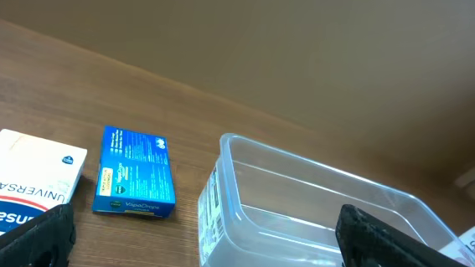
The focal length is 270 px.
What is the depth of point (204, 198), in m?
0.312
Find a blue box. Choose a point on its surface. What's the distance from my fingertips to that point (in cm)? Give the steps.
Where the fingertips would meet: at (205, 218), depth ≈ 9.5 cm
Blue box: at (135, 184), depth ≈ 28.3 cm
Forward = object depth - fingertip depth = 28.3 - 9.5 = 18.8 cm
Right of the fingertips ≈ -7.5 cm
Down from the fingertips ≈ 3.1 cm
Straight-line distance = sqrt(forward^2 + right^2 + down^2) = sqrt(18.8^2 + (-7.5)^2 + 3.1^2) = 20.5 cm
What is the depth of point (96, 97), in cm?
43.9
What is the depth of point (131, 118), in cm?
43.1
